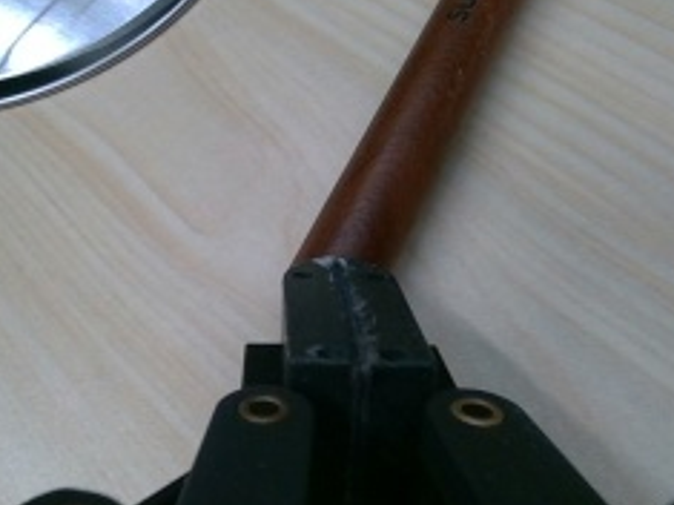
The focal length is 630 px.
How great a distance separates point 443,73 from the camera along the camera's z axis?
11.5 cm

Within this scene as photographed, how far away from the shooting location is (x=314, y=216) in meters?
0.138

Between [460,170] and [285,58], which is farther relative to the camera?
[285,58]

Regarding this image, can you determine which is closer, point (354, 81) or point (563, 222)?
point (563, 222)

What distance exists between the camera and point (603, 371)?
11.8 centimetres

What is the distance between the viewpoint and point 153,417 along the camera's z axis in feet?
0.398

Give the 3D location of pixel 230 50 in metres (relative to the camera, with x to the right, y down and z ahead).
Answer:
(-0.028, -0.054, 0.164)

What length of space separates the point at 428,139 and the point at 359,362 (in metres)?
0.050

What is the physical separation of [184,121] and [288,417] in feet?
0.349

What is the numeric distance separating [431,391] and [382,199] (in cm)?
3.7

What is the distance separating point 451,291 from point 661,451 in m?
0.044

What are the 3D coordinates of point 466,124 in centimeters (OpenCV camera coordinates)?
(2.9, -2.9, 14.5)

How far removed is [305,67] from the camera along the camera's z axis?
159 mm

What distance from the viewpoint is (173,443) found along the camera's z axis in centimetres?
11.9

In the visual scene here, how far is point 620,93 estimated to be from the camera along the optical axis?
145 millimetres

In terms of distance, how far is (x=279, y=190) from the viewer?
0.142 metres

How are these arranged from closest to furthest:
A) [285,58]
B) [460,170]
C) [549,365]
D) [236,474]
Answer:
[236,474], [549,365], [460,170], [285,58]

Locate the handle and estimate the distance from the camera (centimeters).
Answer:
(425, 101), 11.2 centimeters
